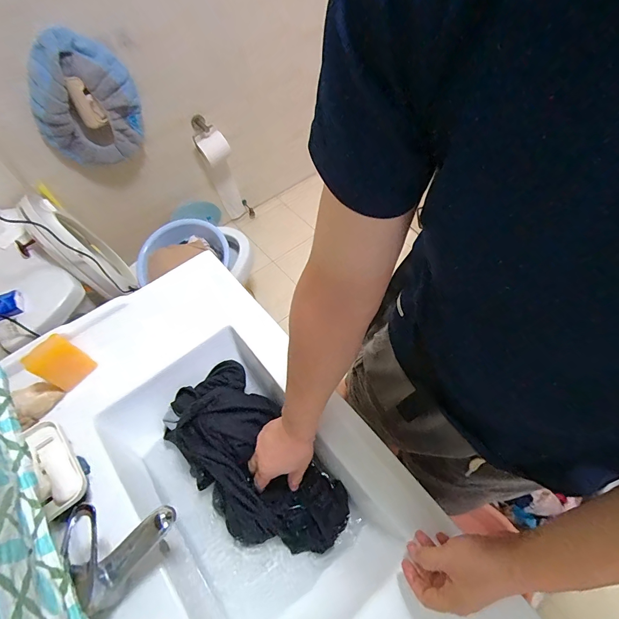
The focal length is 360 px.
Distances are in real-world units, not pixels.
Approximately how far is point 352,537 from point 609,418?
44.0 centimetres

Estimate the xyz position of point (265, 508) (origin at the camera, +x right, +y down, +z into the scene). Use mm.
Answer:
(-72, 327, 586)

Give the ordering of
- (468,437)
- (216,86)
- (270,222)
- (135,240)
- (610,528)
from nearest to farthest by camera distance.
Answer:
(610,528)
(468,437)
(216,86)
(135,240)
(270,222)

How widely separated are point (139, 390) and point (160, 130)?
109.5 centimetres

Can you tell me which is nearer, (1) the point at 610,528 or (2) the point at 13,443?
(2) the point at 13,443

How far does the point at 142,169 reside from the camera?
1415 mm

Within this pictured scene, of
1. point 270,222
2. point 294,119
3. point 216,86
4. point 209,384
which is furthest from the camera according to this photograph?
point 270,222

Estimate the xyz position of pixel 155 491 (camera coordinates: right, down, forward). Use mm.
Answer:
(-282, 334, 655)

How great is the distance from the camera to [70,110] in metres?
1.046

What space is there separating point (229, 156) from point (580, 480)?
66.43 inches

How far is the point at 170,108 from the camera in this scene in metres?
1.271

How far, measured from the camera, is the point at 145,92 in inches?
45.95

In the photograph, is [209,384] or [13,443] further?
[209,384]

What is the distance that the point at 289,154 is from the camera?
1.897m

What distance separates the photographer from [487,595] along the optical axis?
14.57 inches

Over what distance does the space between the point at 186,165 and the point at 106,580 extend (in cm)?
147.4

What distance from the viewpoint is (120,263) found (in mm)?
1194

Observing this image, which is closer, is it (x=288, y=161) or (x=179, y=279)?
(x=179, y=279)

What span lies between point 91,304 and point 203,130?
3.006 ft

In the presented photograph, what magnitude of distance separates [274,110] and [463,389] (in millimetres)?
1637

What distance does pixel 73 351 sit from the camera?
23.31 inches

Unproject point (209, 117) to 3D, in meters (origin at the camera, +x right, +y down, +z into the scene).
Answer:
(-0.401, -0.773, 1.437)

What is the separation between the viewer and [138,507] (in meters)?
0.645
